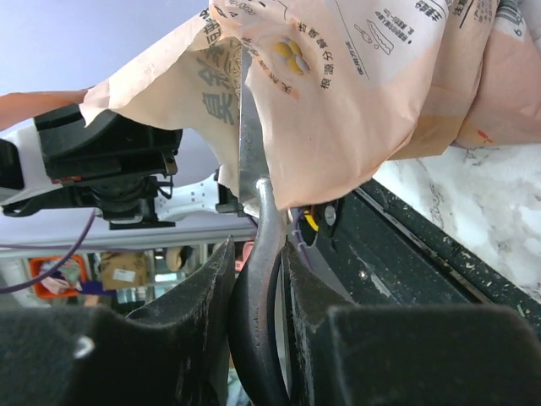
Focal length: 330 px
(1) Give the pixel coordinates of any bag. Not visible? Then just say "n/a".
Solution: (355, 93)
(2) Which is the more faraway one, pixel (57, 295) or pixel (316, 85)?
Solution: Pixel (57, 295).
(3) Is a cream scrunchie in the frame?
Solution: No.
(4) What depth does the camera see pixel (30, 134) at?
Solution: 24.4 cm.
